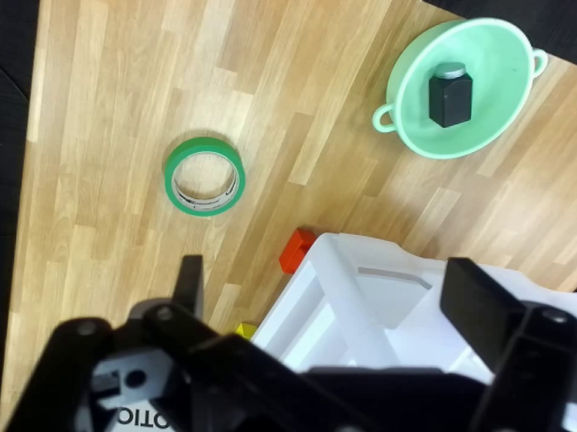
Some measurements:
Who's farther from the camera here, the black bottle or the red block? Answer in a sentence.
Given the black bottle and the red block, the farther one from the lens is the red block.
length the black bottle please
Tell me briefly.
The estimated length of the black bottle is 7.3 cm.
Give me the direct distance from the black bottle seen at (451, 100) to the red block seen at (296, 250). Answer in a sentence.
In the real scene, the black bottle and the red block are separated by 27.1 cm, point to point.
